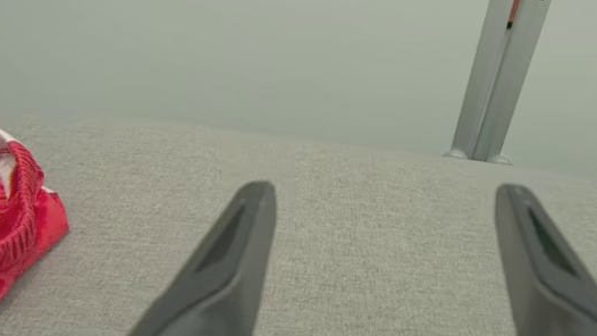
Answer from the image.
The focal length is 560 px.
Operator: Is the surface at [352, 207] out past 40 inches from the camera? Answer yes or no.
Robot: no
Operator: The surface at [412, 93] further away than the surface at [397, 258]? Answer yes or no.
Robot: yes
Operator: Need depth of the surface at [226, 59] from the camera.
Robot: roughly 29.4 inches
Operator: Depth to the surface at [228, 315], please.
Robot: roughly 3.2 inches
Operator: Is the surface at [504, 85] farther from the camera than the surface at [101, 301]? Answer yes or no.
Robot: yes
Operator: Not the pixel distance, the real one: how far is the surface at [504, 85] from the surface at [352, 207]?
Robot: roughly 18.1 inches
